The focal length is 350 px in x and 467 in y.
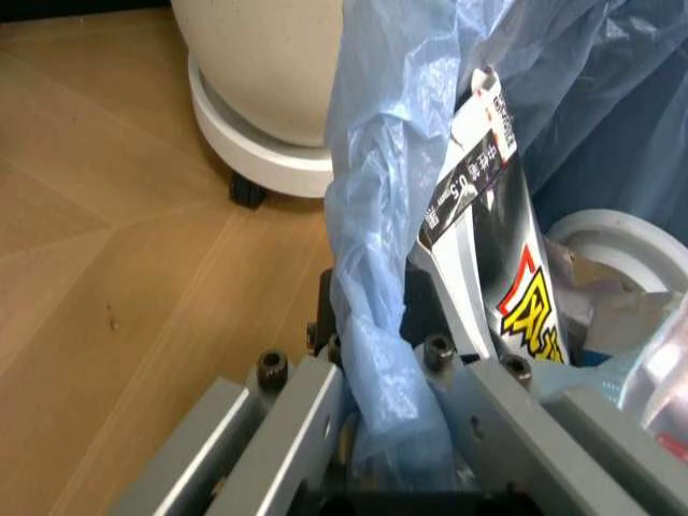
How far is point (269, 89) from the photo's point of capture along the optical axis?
422 millimetres

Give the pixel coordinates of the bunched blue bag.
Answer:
[387, 323]

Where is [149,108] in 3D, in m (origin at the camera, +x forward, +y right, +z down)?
(0.652, -0.360, -0.212)

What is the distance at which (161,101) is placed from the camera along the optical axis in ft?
2.175

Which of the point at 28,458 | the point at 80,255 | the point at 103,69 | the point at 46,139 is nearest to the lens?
the point at 28,458

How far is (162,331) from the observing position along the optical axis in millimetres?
489

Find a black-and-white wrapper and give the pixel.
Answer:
(484, 216)

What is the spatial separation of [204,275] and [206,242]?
0.045 metres

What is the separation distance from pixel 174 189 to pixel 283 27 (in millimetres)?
325

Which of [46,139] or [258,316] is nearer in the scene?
[258,316]

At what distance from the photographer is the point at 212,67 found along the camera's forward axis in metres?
0.443

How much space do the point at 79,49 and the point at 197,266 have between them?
465mm

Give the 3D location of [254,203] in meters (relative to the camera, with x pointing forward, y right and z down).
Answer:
(0.580, -0.146, -0.069)

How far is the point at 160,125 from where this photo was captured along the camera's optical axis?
0.639 meters

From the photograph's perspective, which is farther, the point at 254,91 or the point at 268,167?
the point at 268,167

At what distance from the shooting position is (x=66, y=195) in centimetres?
55.6

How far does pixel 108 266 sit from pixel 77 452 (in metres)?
0.195

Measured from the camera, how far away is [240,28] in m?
0.379

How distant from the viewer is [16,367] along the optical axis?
1.464ft
